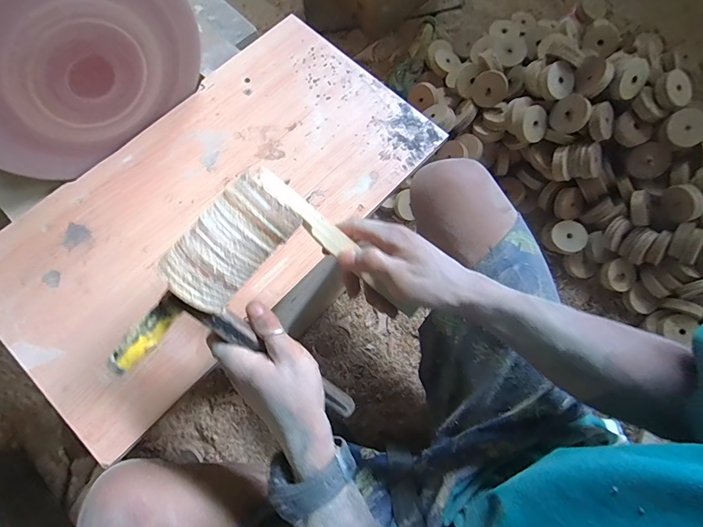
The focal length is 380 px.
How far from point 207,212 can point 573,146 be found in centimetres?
66.0

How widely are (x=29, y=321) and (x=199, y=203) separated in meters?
0.22

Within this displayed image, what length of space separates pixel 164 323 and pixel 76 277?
0.21 m

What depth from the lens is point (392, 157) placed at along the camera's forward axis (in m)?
0.49

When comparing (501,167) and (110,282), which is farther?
(501,167)

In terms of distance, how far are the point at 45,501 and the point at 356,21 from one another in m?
1.16

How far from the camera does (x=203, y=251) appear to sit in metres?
0.28

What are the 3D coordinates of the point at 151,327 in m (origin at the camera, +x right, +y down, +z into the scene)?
(-0.159, 0.051, 0.300)

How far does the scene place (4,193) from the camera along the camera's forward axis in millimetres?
473

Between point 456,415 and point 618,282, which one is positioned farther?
point 618,282

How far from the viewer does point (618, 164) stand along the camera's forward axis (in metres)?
0.69

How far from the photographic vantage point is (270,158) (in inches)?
18.94

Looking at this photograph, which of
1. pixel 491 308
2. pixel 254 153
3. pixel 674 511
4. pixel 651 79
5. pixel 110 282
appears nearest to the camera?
pixel 674 511

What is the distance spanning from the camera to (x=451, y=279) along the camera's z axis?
12.35 inches

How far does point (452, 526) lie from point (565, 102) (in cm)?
67.1

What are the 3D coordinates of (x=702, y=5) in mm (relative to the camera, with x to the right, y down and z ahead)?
(865, -636, 927)

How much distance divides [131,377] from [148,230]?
0.17 meters

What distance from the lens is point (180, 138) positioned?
0.49 meters

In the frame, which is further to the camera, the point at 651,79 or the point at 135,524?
the point at 651,79

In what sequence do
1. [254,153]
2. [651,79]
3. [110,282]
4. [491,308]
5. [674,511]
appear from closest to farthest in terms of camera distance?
[674,511], [491,308], [110,282], [254,153], [651,79]

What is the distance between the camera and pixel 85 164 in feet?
1.53

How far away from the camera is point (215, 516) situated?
0.35 metres

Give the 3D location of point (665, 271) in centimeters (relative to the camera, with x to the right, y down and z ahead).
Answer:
(57.2, 1.4, 68.5)
